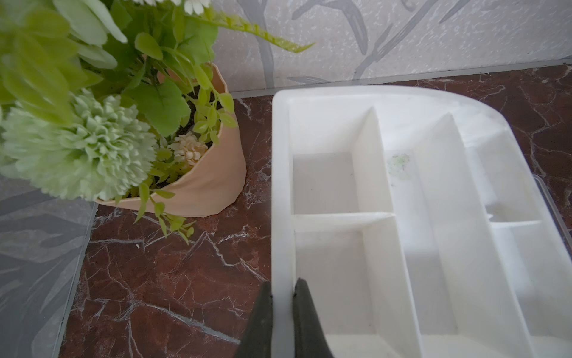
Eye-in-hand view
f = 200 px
Judged from the camera's view, is the sentence 'the potted plant at [120, 126] is not on the gripper's left' true or false? false
Moving sideways, through which edge could the white organizer at [414, 229] leave the frame only after the longer trip: right or left? left
Which side edge of the frame is the white organizer at [414, 229] farthest from: right or left? left
Compared with the spot now at the image centre, does the potted plant at [120, 126] slip out of the picture earlier or later when the camera turns right? earlier
